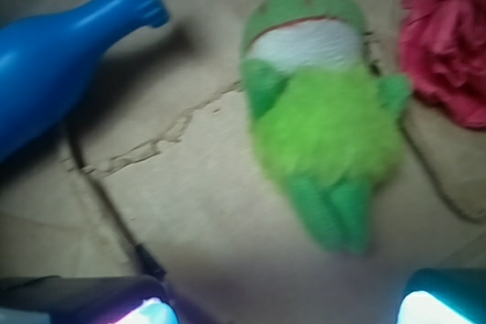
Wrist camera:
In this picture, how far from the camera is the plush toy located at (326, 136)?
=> 7.5 cm
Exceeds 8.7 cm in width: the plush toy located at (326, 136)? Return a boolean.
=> false
